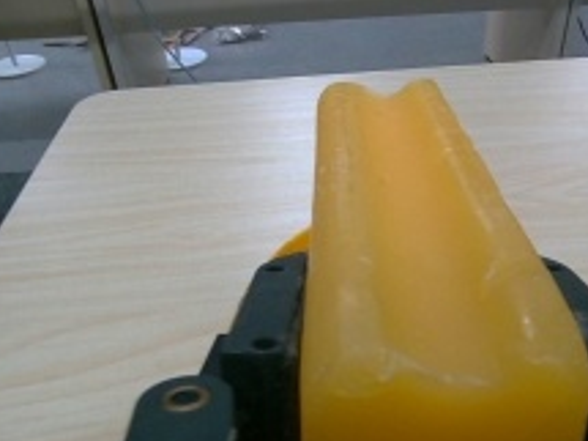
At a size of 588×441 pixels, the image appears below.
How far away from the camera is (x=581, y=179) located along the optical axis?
288 millimetres

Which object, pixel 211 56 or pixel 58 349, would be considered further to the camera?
pixel 211 56

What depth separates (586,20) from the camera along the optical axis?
5.759 ft

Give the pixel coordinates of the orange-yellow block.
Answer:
(425, 341)

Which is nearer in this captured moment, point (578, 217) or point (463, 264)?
point (463, 264)

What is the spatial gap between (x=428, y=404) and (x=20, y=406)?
18.1cm

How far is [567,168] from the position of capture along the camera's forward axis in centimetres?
29.8

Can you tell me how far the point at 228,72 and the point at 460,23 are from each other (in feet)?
3.171

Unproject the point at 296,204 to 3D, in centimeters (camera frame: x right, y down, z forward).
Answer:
(0.2, -0.8, 28.8)

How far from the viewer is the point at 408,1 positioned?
1466mm

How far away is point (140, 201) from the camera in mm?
300

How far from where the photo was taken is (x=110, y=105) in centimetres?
39.5

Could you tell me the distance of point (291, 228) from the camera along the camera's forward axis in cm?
27.2

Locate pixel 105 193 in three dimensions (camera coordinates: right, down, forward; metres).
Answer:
(-0.092, -0.013, 0.308)

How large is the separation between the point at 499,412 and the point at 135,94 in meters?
0.384

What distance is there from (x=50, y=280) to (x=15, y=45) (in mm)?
2341

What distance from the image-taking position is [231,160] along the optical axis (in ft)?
1.073

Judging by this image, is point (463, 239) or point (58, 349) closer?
point (463, 239)
